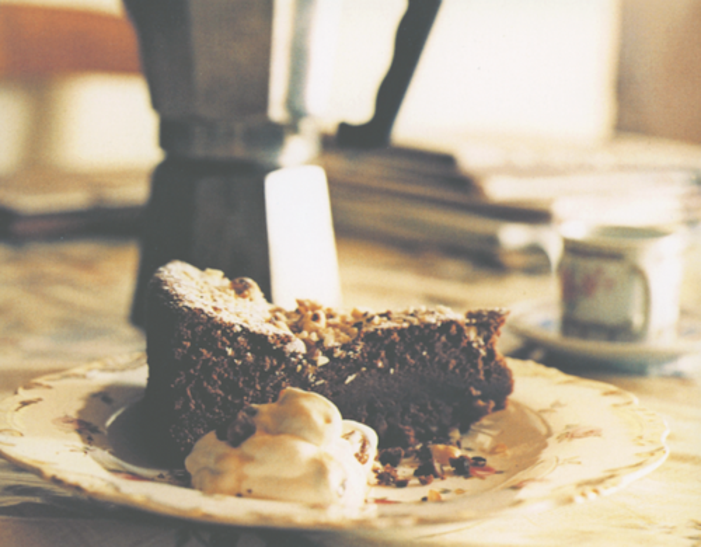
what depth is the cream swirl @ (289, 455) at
About 28.5 cm.
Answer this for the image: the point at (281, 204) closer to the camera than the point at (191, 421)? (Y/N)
N.
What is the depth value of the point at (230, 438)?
About 29.4 cm.
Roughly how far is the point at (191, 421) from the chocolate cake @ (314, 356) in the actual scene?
About 4.2 cm.
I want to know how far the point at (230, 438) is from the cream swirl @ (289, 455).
About 1.9 cm.
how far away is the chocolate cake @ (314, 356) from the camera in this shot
About 33.4 cm.
